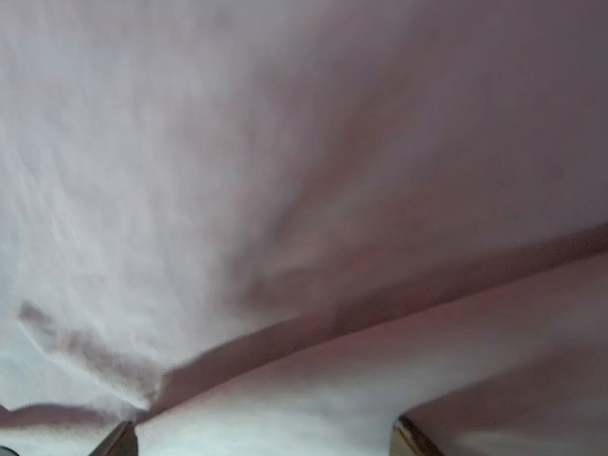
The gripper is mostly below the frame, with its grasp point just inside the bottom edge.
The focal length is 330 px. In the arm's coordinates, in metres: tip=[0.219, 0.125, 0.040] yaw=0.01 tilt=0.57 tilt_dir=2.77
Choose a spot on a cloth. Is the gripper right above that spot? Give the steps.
Cloth: at (304, 332)
Where the gripper would land: (289, 393)
Offset right in the image ≈ 0.002 m
Offset up in the image ≈ 0.019 m
Image right, in the arm's axes = (cos(yaw), sin(yaw)) = (cos(0.01), sin(0.01)) = (1.000, 0.010)
Image up, in the arm's axes = (-sin(yaw), cos(yaw)) = (-0.010, 1.000)
Move = offset right × image right + offset up × image up = 0.002 × (1.000, 0.010) + 0.019 × (-0.010, 1.000) = (0.002, 0.019) m
New position = tip + move = (0.219, 0.125) + (0.002, 0.019) = (0.221, 0.144) m
Length of the move = √(0.002² + 0.019²) = 0.019 m
Lined up (within 0.02 m)? 0.019 < 0.02, so yes
